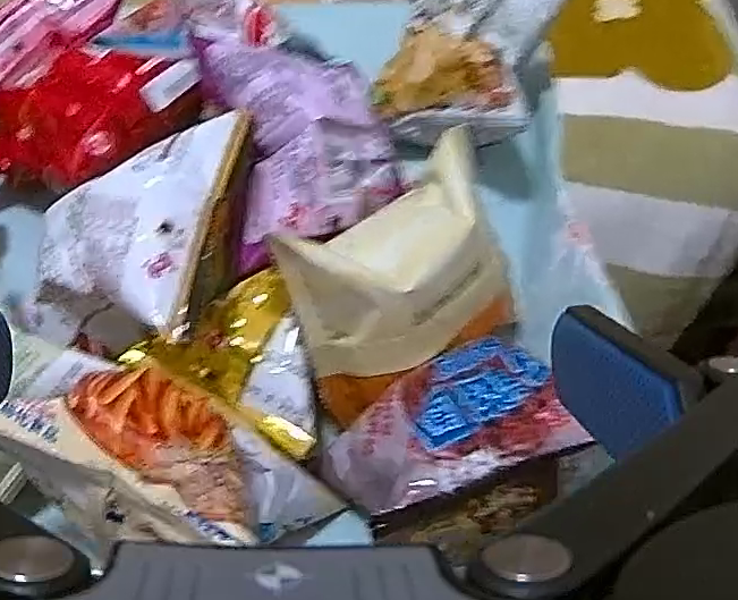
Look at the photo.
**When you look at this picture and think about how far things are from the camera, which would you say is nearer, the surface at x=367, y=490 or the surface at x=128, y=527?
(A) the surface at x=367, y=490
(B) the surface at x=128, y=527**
B

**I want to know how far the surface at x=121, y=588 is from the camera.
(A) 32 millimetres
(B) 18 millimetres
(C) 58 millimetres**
C

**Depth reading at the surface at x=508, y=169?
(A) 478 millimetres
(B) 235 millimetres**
A

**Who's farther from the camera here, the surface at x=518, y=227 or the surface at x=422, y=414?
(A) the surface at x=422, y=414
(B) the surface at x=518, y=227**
B

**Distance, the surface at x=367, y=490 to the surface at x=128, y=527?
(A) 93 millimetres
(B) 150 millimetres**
A

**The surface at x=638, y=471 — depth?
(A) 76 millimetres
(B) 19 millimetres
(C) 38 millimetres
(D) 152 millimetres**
A

